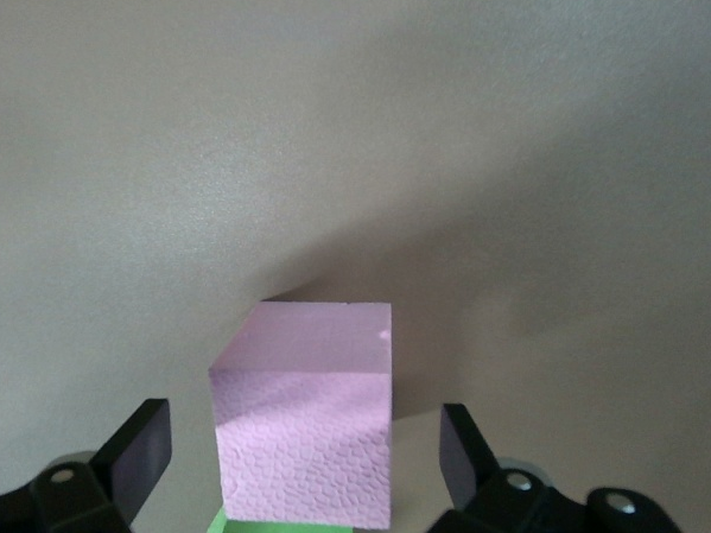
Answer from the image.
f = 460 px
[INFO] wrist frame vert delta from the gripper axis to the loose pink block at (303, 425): 0.3 in up
